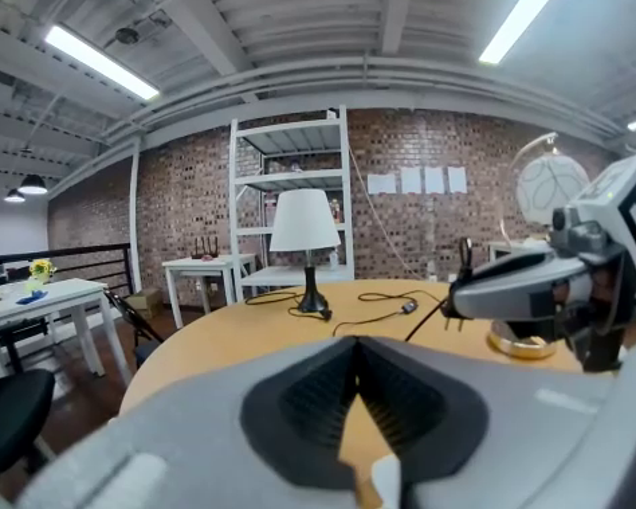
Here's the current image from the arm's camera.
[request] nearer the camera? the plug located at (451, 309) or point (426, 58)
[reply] plug located at (451, 309)
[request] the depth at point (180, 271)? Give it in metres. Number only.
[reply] 1.77
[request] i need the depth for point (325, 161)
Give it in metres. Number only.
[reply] 1.88
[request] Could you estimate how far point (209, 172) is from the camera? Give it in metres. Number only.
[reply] 2.06
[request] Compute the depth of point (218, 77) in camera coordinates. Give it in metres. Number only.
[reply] 1.63
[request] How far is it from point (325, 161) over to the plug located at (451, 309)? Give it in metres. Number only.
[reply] 1.99
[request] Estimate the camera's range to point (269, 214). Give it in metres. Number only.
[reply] 1.67
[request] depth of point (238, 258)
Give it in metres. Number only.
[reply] 1.54
